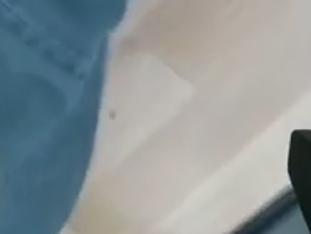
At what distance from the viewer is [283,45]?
246 mm

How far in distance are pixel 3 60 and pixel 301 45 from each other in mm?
144

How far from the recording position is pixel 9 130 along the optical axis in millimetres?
192

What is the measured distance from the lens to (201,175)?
288 millimetres

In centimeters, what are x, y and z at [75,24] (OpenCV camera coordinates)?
(-2.8, -3.2, 17.1)

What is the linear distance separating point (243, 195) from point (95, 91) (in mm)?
124

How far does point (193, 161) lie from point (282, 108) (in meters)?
0.05

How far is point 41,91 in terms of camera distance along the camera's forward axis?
186 mm

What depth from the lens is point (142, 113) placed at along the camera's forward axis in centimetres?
25.5

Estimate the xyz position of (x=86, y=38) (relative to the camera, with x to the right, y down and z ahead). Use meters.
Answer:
(-0.025, -0.028, 0.177)

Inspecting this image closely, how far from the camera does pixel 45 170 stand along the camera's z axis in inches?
8.66

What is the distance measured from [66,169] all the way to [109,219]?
0.07 m

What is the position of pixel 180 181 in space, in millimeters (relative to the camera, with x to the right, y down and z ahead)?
(13, 35, 288)

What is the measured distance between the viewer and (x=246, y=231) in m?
0.32

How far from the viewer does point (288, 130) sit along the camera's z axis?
0.28 m

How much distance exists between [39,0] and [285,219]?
0.709ft

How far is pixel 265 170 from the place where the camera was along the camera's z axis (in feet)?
0.96
